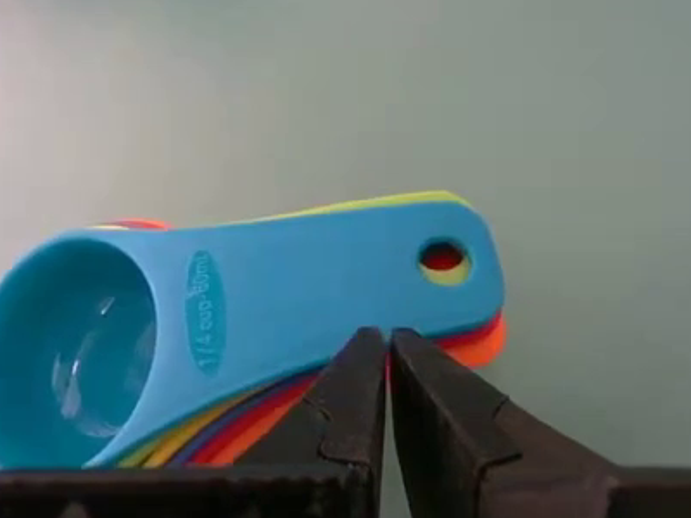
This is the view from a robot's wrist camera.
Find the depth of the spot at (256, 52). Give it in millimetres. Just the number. 233
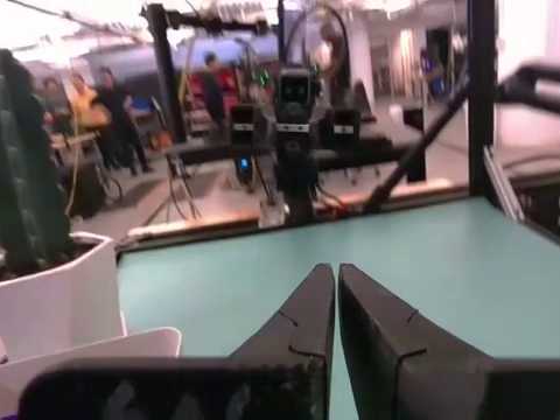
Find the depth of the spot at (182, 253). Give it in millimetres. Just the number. 740
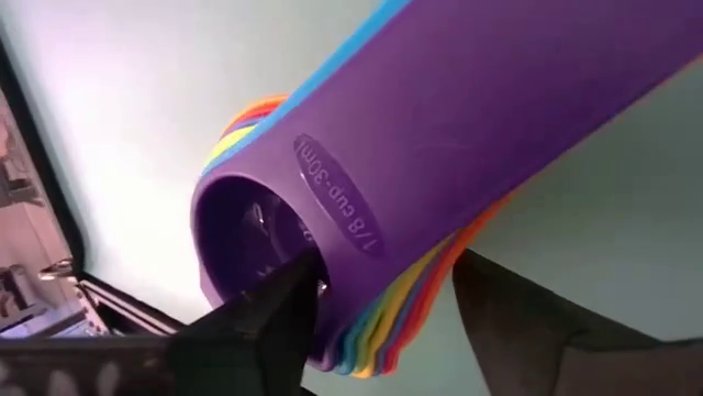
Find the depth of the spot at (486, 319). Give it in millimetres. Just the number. 83
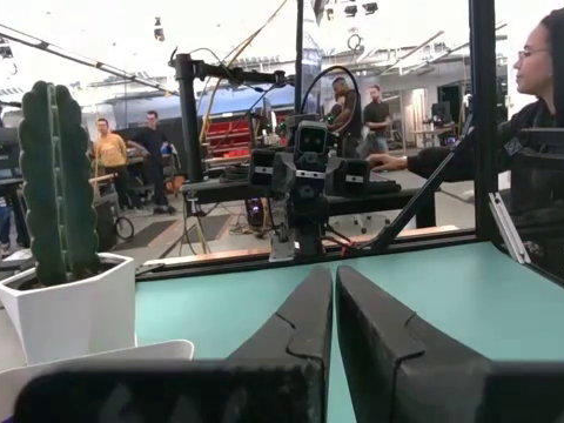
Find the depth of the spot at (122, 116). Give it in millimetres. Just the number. 4841
